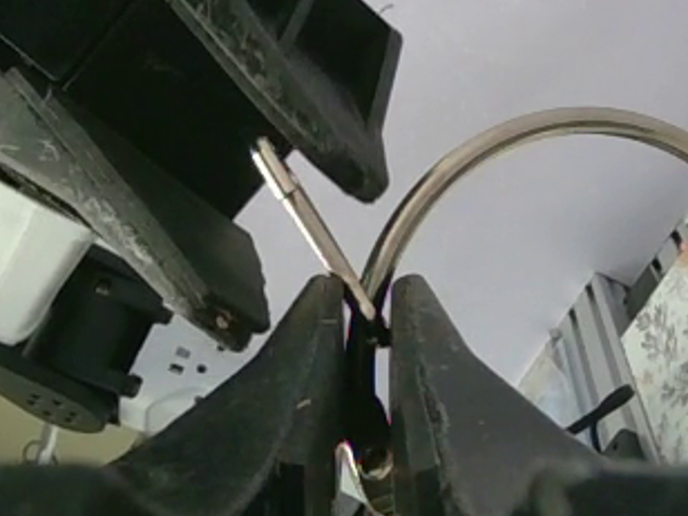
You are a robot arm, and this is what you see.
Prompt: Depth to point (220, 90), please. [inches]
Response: The camera is 8.8 inches from point (220, 90).

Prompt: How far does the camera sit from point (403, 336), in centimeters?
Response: Around 11.4 centimeters.

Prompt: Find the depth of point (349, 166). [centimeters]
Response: It's 16.8 centimeters away.

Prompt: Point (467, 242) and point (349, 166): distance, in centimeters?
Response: Best guess: 72.5 centimeters.

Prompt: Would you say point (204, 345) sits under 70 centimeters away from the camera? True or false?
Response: True.

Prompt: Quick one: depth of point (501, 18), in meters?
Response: 0.777 meters or so.

